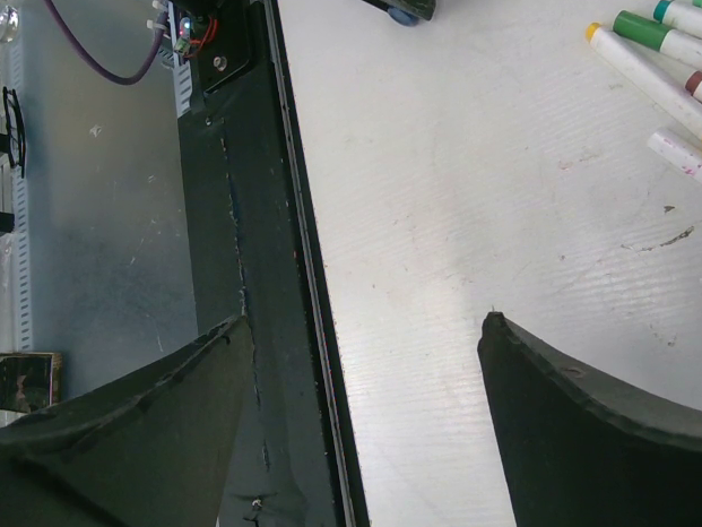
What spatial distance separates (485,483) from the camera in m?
0.301

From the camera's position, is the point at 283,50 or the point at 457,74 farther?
the point at 283,50

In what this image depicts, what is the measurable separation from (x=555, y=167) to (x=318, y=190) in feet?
0.603

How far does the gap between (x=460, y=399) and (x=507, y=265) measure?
92 millimetres

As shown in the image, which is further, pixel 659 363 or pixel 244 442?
pixel 244 442

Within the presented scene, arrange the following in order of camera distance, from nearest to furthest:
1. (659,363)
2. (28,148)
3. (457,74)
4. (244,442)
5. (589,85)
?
(659,363) < (589,85) < (457,74) < (244,442) < (28,148)

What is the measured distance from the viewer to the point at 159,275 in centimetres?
50.9

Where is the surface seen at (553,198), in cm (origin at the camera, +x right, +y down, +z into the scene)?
(12.3, -4.0, 29.2)

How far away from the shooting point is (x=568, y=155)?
0.950 ft

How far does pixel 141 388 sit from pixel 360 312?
0.915 feet

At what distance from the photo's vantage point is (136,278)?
53.3cm

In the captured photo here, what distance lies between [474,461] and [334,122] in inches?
10.69

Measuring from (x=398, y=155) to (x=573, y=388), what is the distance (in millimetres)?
290

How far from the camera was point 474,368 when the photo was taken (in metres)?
0.311

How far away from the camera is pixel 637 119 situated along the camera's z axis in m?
0.269

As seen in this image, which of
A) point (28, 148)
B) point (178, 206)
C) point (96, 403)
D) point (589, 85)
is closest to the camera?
point (96, 403)

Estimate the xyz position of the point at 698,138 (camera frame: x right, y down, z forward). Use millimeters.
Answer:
(183, -66, 249)

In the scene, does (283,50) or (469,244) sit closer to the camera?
(469,244)

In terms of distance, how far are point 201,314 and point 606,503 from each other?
1.420ft

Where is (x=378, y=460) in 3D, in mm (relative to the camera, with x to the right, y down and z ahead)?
(20, 140, 345)

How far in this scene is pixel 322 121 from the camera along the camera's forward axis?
402 mm

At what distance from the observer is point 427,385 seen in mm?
329

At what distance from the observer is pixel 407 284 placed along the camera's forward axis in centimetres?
34.4
